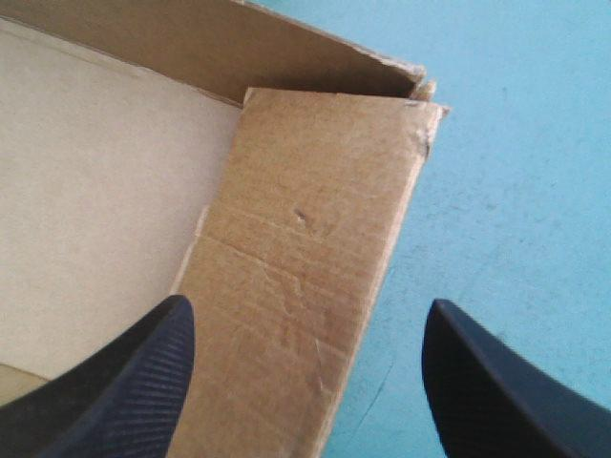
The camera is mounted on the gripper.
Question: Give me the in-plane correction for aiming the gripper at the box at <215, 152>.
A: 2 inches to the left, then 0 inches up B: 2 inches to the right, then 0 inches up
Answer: A

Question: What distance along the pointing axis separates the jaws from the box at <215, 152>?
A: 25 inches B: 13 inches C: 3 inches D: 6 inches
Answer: D

